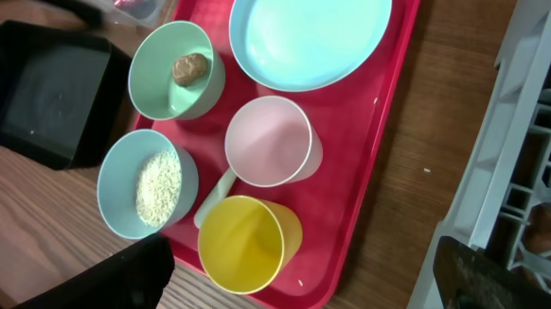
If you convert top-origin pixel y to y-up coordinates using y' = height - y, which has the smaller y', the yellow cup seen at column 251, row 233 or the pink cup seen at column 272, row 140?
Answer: the yellow cup
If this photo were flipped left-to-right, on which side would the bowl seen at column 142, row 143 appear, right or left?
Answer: right
